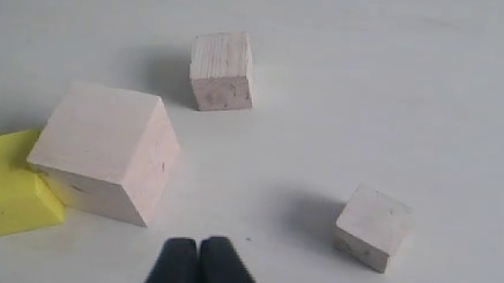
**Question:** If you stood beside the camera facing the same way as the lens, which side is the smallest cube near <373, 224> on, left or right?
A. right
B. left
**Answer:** A.

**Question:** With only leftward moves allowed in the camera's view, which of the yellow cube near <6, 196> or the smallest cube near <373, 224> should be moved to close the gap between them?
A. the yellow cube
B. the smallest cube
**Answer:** B.

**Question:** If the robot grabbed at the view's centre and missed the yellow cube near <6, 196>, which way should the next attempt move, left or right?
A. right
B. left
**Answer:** B.

